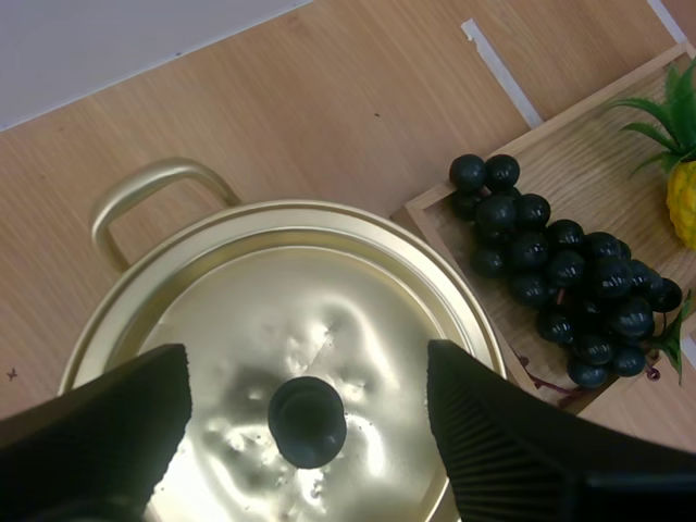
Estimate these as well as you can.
For the spot at column 468, row 288 and the spot at column 147, row 399, whose distance to the camera is larger?
Options: the spot at column 147, row 399 | the spot at column 468, row 288
Answer: the spot at column 468, row 288
What depth would a depth sensor at the camera report for the pot located at column 424, row 310?
Options: 83.6 cm | 18.4 cm | 39.2 cm | 8.6 cm
Answer: 18.4 cm
How far is the black knob located at column 307, row 420 from me, looking through this camera?
Options: 8.1 cm | 4.9 cm | 13.6 cm
Answer: 13.6 cm
what is distance of the spot at column 29, row 461 to the camera
Options: 4.1 cm | 1.8 cm | 6.2 cm | 2.7 cm
Answer: 6.2 cm
closer one? the spot at column 146, row 480 / the spot at column 233, row 258
Options: the spot at column 233, row 258 | the spot at column 146, row 480
Answer: the spot at column 146, row 480
More than 20 cm between the camera and the spot at column 312, row 126?
Options: Yes | No
Answer: Yes
I'd like the distance from the camera to the spot at column 19, row 178.
Options: 31.7 cm | 64.5 cm | 22.3 cm | 45.2 cm
Answer: 22.3 cm
